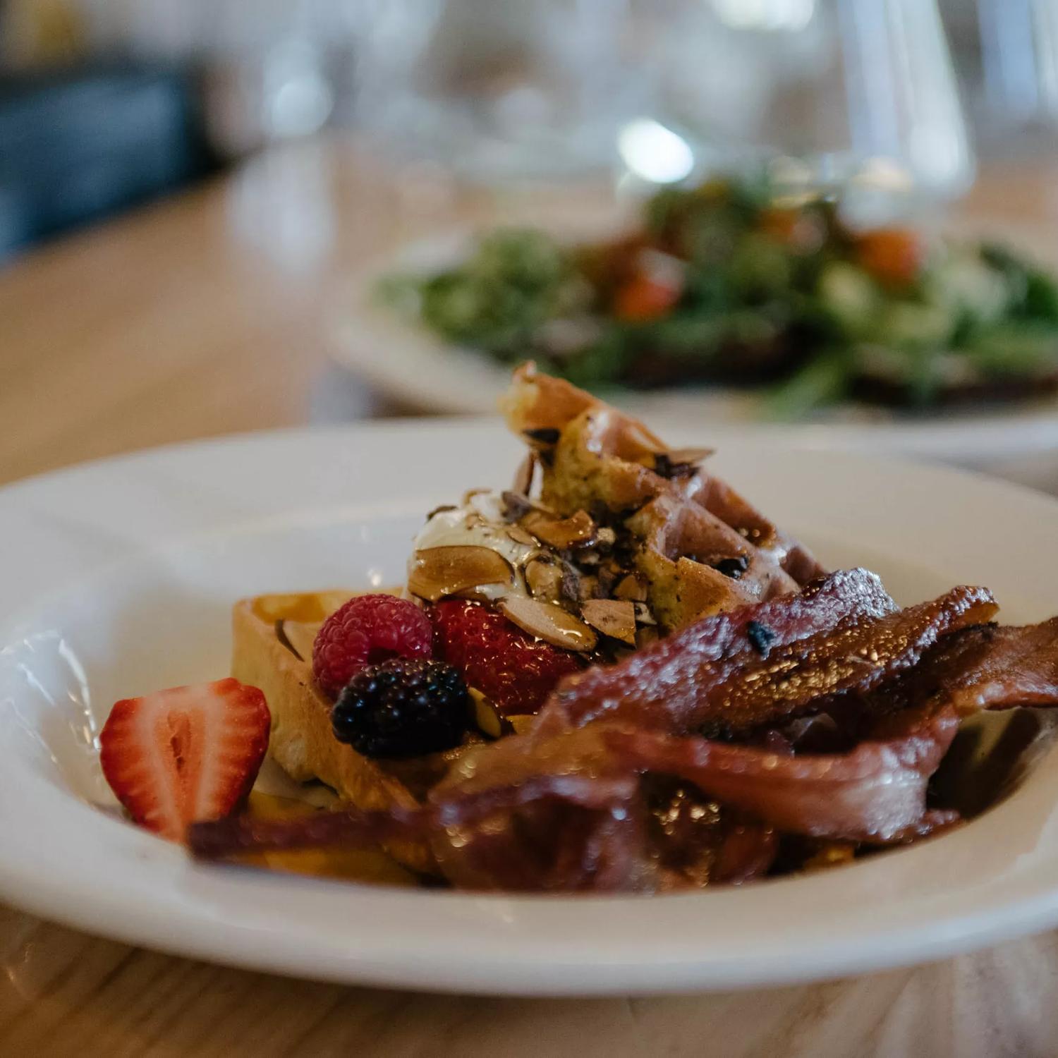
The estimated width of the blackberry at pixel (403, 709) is 1.8 centimetres.
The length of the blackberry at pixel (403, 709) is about 2.5 centimetres.
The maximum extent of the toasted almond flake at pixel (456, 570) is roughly 2.0 centimetres.
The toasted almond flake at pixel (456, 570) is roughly 0.9 centimetres across.
